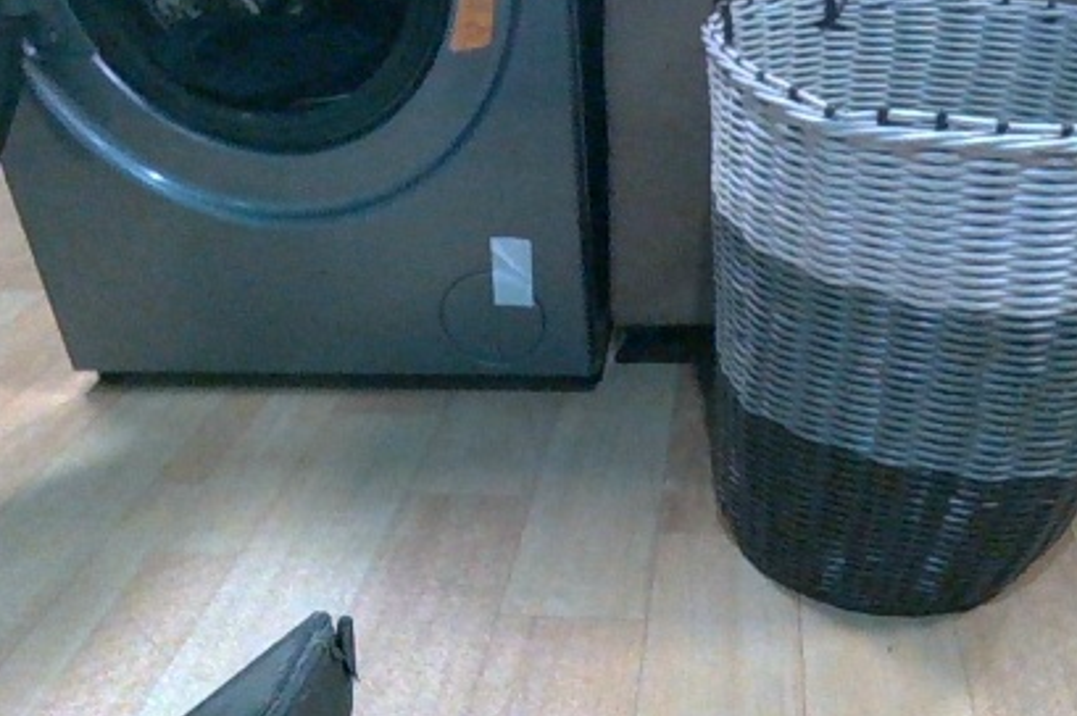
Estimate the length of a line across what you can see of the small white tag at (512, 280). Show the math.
True size ≈ 7.4 cm
Edge pixels: (512, 238), (512, 306)
Size in the image = 306 - 238 = 68 px
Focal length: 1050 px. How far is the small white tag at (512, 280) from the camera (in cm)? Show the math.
Depth = focal length · true size / size in the image = 1050 · 7.4 / 68 = 114.3 cm
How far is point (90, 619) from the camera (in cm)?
87.1
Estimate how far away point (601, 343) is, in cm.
118.7
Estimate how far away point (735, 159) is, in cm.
75.7
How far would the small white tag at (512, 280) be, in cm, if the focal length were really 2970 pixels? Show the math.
Depth = focal length · true size / size in the image = 2970 · 7.4 / 68 = 323.2 cm
